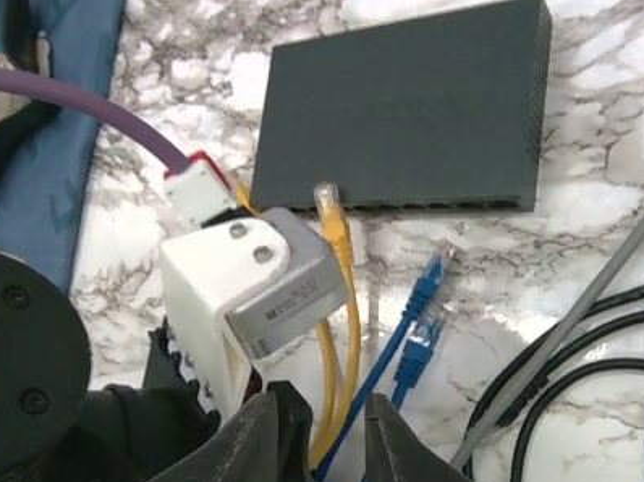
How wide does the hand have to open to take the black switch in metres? around 0.102 meters
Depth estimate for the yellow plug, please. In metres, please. around 0.329 meters
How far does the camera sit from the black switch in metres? around 0.323 meters
